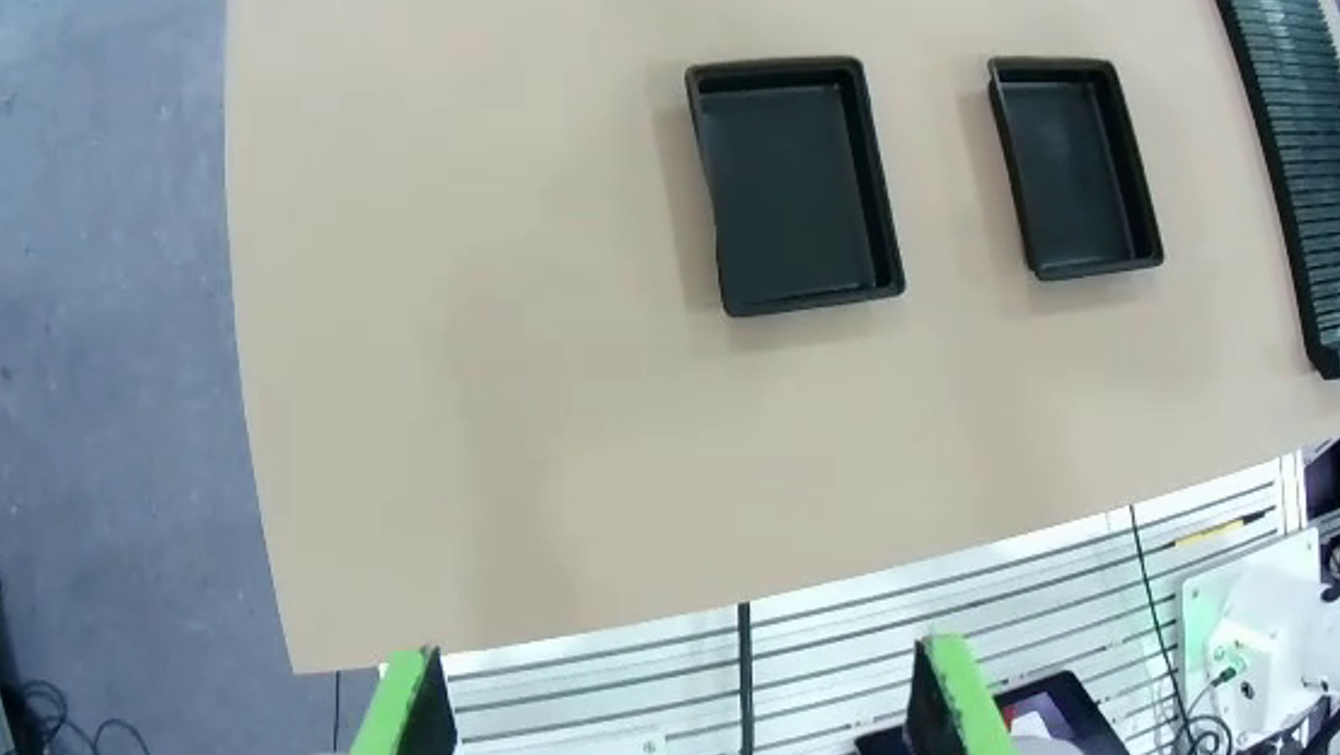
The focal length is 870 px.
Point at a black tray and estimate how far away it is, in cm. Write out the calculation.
Pixel: (784, 127)
Opposite edges: (712, 194), (879, 166)
Size in the image = √((879 − 712)² + (194 − 166)²) = 169 px
True size ≈ 12.8 cm
Depth = focal length × true size ÷ size in the image = 870 × 12.8 ÷ 169 = 65.9 cm
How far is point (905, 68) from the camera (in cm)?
66.6
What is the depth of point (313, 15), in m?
0.589
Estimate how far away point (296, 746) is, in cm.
136.9
